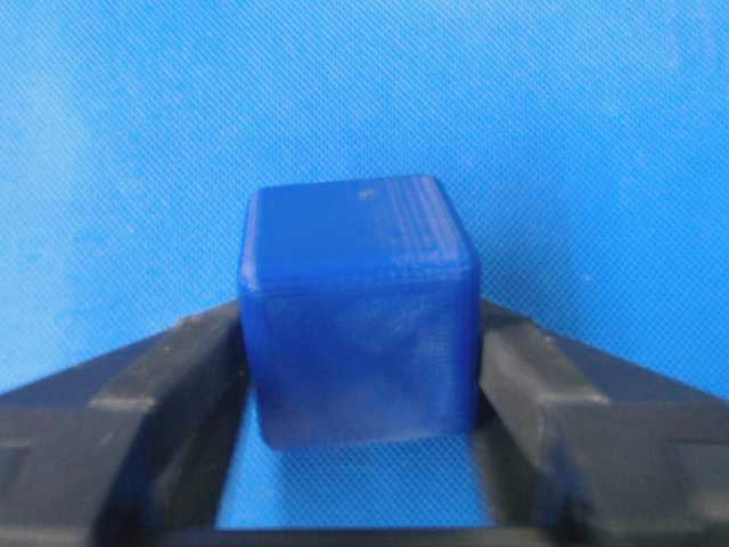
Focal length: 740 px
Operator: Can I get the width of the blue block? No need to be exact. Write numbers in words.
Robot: thirty-seven millimetres
